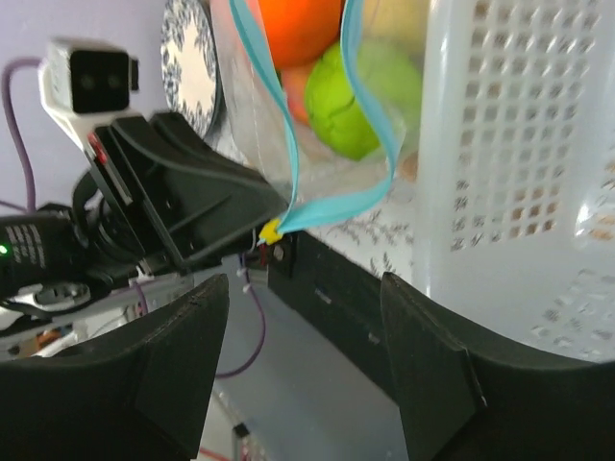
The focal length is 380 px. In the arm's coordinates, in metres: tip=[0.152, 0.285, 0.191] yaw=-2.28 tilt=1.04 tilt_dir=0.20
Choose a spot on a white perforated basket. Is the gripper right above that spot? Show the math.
White perforated basket: at (515, 230)
Spot straight below the gripper: (417, 247)
Offset right in the picture ≈ 0.022 m
Offset up in the picture ≈ 0.004 m
Picture right, in the arm's axes = (cos(yaw), sin(yaw)) = (cos(-2.28), sin(-2.28)) = (-0.651, -0.759)
Picture up, in the arm's axes = (-sin(yaw), cos(yaw)) = (0.759, -0.651)
Move = offset right * picture right + offset up * picture up = 0.022 * (-0.651, -0.759) + 0.004 * (0.759, -0.651) = (-0.011, -0.019) m
Goal = tip + move = (0.152, 0.285) + (-0.011, -0.019) = (0.141, 0.266) m
Length of the move = sqrt((-0.011)^2 + (-0.019)^2) = 0.022 m
Lined up (within 0.02 m)? 0.022 >= 0.02, so no
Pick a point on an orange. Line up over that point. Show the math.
Orange: at (302, 28)
Spot straight below the gripper: (417, 247)
Offset right in the picture ≈ -0.057 m
Offset up in the picture ≈ 0.104 m
Picture right, in the arm's axes = (cos(yaw), sin(yaw)) = (cos(-2.28), sin(-2.28)) = (-0.651, -0.759)
Picture up, in the arm's axes = (-sin(yaw), cos(yaw)) = (0.759, -0.651)
Move = offset right * picture right + offset up * picture up = -0.057 * (-0.651, -0.759) + 0.104 * (0.759, -0.651) = (0.116, -0.024) m
Goal = tip + move = (0.152, 0.285) + (0.116, -0.024) = (0.268, 0.261) m
Length of the move = sqrt(0.116^2 + (-0.024)^2) = 0.118 m
Already lined up (within 0.02 m)? 0.118 >= 0.02, so no
